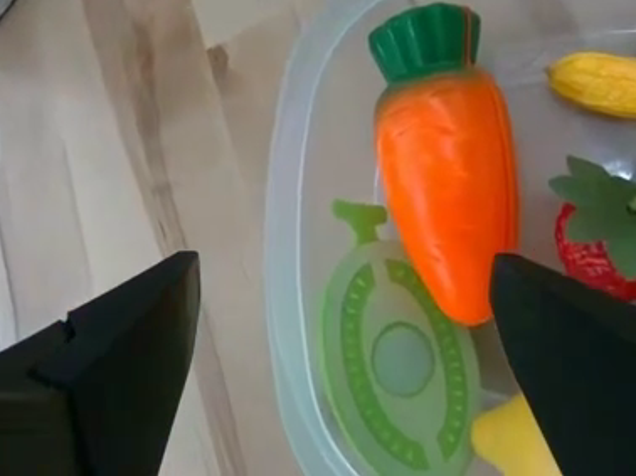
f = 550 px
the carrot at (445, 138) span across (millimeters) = 39
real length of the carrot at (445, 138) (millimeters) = 97
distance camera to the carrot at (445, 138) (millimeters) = 159
